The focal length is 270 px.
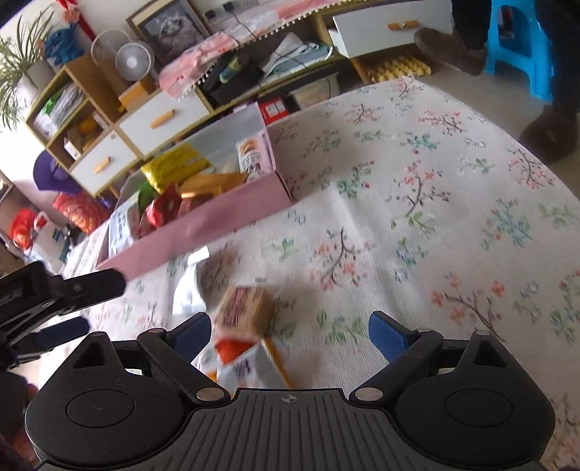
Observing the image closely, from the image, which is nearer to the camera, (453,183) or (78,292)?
(78,292)

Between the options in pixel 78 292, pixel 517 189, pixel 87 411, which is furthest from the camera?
pixel 517 189

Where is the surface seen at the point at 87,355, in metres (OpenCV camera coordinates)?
(-0.066, 0.034, 0.065)

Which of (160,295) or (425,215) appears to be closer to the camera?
(425,215)

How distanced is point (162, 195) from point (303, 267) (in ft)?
0.50

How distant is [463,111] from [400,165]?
0.399ft

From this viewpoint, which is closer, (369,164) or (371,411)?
(371,411)

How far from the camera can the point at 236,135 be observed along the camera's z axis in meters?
0.36

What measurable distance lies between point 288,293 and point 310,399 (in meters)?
0.14

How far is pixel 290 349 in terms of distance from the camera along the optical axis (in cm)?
17.0

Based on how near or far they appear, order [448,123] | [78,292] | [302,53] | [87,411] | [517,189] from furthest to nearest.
[302,53], [448,123], [517,189], [78,292], [87,411]

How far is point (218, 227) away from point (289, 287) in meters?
0.10

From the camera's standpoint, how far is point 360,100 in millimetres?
315

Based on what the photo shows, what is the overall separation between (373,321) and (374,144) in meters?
0.20

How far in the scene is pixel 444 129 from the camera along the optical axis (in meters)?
0.23

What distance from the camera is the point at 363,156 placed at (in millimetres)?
248

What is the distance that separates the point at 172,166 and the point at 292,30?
0.89 meters

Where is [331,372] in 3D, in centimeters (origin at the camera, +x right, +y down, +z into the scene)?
(2.5, 7.4, 15.1)

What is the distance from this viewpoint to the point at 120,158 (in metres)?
0.95

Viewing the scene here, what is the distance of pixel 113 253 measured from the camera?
0.857 feet

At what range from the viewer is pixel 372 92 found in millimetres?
318

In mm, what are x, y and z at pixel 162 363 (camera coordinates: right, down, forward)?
(-37, 33, 67)

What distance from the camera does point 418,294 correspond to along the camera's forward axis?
15.5 cm
